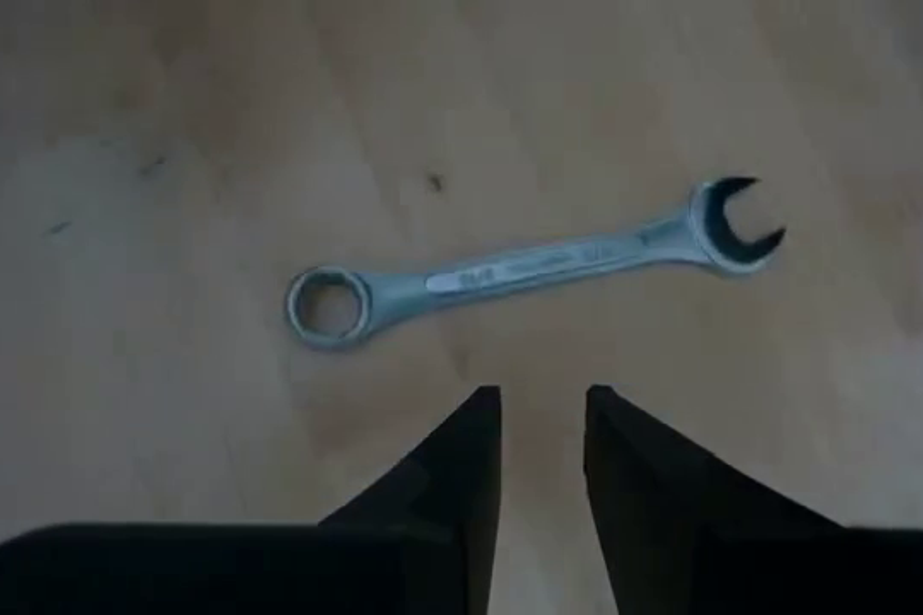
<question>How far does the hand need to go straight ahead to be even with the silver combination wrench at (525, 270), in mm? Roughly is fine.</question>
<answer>53</answer>
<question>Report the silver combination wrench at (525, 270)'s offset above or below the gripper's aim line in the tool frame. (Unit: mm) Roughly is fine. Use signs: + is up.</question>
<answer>12</answer>
